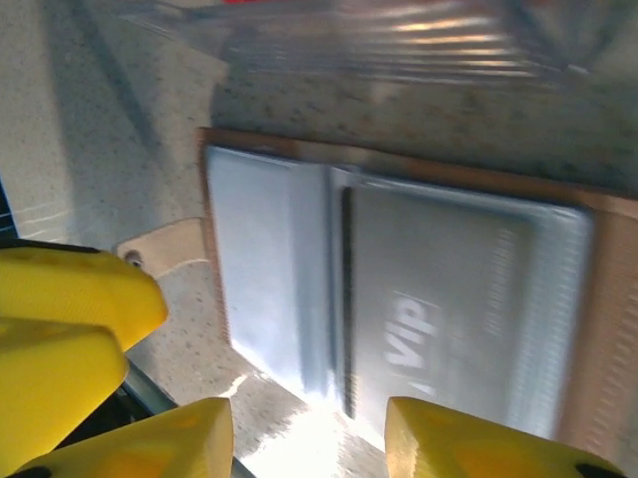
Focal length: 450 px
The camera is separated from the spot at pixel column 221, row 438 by 3.2 in.
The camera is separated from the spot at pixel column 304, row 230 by 5.8 in.
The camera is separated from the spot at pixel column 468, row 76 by 4.1 in.
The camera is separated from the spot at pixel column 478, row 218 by 4.1 in.
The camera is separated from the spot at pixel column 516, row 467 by 2.6 in.
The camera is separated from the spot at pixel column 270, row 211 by 6.2 in.
